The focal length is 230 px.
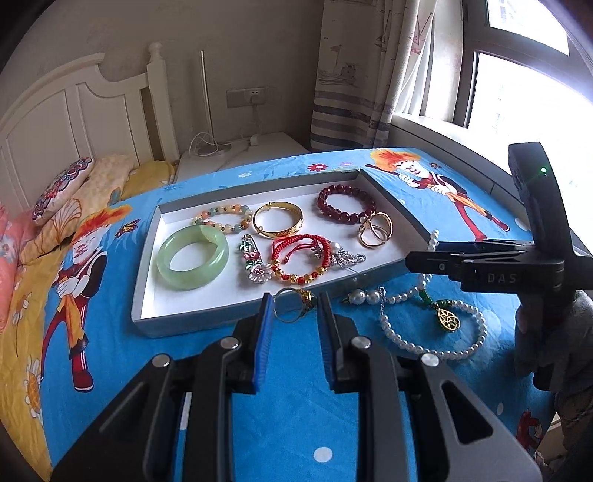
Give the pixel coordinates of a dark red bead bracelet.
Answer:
[326, 200]

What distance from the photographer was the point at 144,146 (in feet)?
2.638

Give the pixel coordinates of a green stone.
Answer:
[307,297]

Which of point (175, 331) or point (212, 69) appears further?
point (212, 69)

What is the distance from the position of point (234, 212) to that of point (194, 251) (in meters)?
0.077

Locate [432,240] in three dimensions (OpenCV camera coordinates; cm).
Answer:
(11.5, -0.3, 16.8)

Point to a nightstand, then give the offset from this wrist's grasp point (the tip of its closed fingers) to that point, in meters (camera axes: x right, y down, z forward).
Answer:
(237, 152), offset (-0.231, -0.400, 0.711)

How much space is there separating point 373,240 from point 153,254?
0.806 feet

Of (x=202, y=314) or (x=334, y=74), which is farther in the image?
(x=334, y=74)

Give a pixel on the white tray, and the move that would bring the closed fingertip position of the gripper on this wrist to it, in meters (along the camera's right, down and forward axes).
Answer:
(185, 326), offset (-0.087, 0.031, 0.028)

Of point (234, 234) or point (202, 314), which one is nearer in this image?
point (202, 314)

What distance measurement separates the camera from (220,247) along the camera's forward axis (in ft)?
0.696

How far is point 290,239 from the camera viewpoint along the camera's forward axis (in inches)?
9.28

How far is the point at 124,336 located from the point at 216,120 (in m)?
1.008

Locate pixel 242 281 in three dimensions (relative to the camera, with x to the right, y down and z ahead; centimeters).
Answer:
(-5.0, 3.5, 20.8)

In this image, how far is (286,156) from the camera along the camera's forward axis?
809mm

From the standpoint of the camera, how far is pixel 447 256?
0.144 m

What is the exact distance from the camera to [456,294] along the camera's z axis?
0.193 meters

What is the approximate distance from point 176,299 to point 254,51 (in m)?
1.060

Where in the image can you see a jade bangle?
(165, 265)

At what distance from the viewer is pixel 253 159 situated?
30.98 inches

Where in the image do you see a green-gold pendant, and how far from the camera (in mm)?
[447,319], 168 mm

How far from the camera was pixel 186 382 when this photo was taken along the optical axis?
0.065 metres
